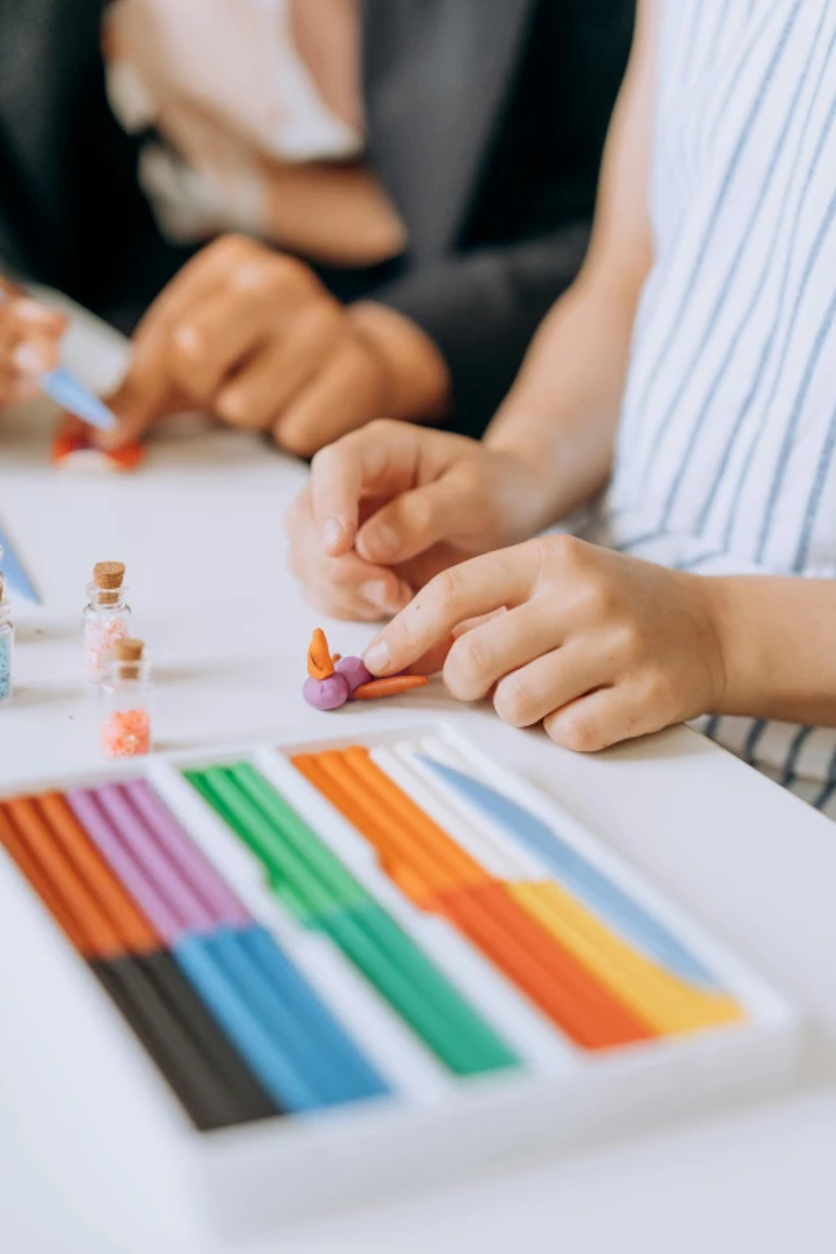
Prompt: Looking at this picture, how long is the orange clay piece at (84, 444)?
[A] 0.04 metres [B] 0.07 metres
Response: [A] 0.04 metres

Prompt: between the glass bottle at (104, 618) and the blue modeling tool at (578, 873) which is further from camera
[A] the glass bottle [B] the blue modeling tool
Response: [A] the glass bottle

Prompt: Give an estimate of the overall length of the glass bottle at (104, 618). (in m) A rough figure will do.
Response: 0.04 metres

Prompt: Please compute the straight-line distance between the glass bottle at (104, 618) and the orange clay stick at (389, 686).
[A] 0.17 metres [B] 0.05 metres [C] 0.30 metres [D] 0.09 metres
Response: [D] 0.09 metres

